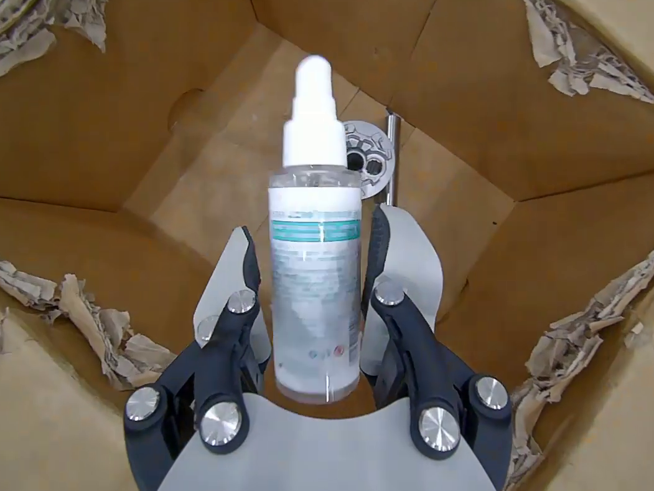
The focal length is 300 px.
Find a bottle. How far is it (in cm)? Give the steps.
Pixel: (314, 301)
Opposite edges: (315, 55), (315, 404)
Span in the image = 404 - 55 = 349 px
True span ≈ 13.4 cm
Distance from the camera = focal length × true span / span in the image = 300 × 13.4 / 349 = 11.5 cm
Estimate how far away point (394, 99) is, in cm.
25.4
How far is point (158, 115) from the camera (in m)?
0.227
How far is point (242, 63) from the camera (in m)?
0.266
